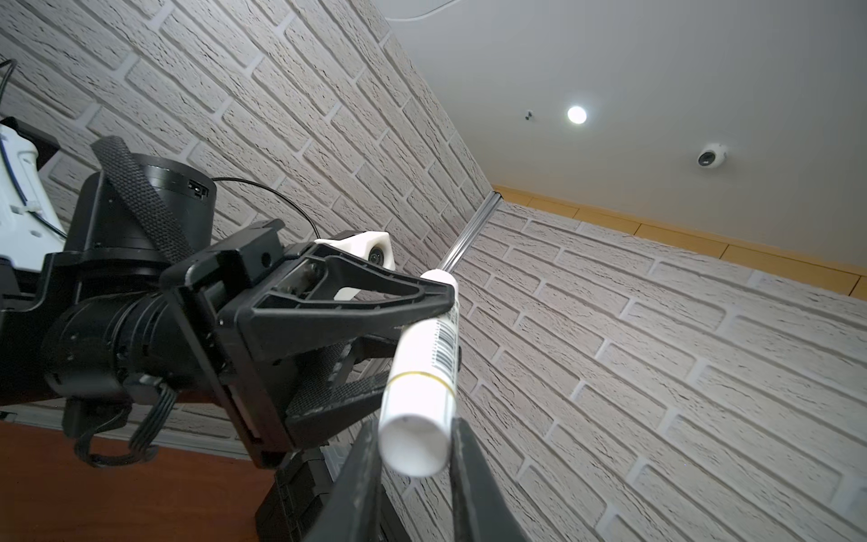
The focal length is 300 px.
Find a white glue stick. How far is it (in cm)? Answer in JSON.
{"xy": [420, 398], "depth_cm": 9.0}
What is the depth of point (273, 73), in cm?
59.1
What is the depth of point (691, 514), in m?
0.444
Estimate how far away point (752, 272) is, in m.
0.526
